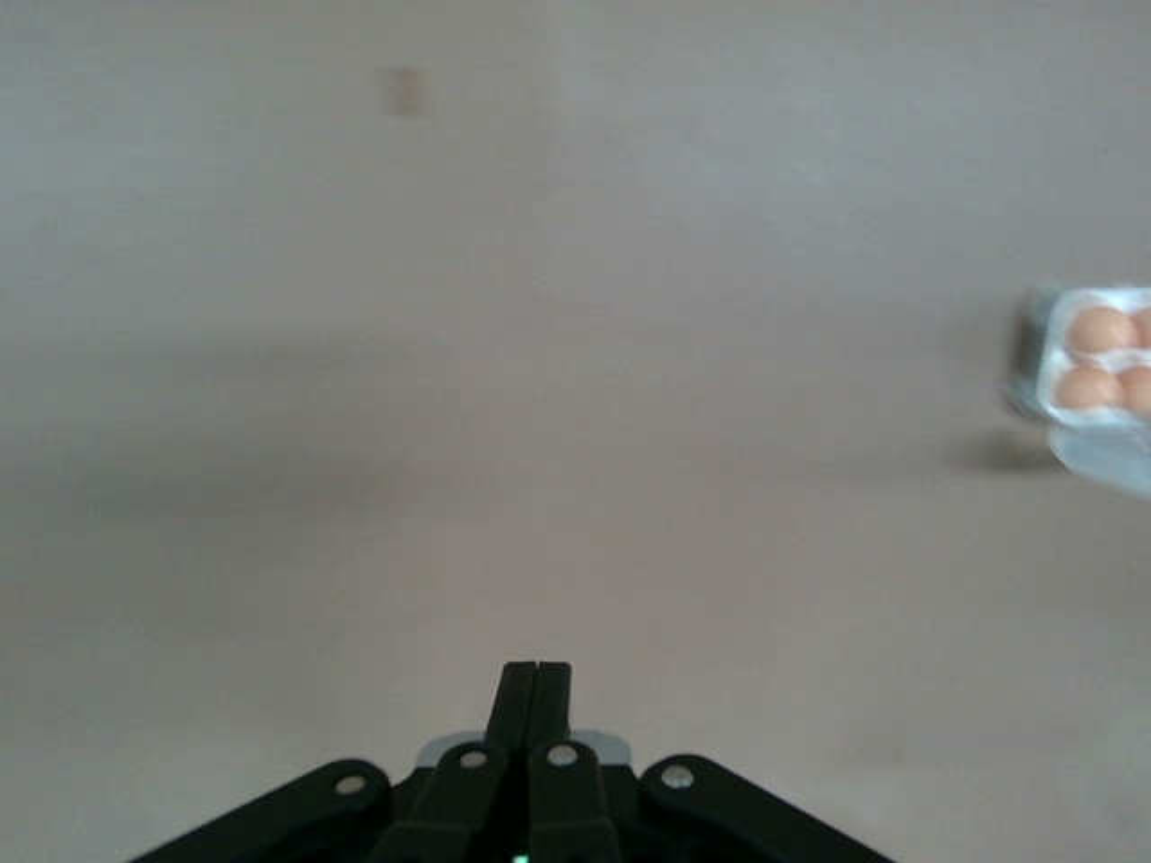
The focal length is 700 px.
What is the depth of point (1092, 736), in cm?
68.1
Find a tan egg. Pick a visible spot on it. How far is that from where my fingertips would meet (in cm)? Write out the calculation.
Where the fingertips would meet: at (537, 702), depth ~ 16.4 cm
Tan egg: at (1101, 328), depth ~ 50.3 cm
Ahead = object depth - fingertip depth = 50.3 - 16.4 = 33.9 cm
Right of the fingertips ~ 38.9 cm
Down from the fingertips ~ -14.3 cm
Total distance = sqrt(ahead**2 + right**2 + down**2) = sqrt(33.9**2 + 38.9**2 + (-14.3)**2) = 53.5 cm
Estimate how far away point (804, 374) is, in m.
0.548
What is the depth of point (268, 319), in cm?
50.1
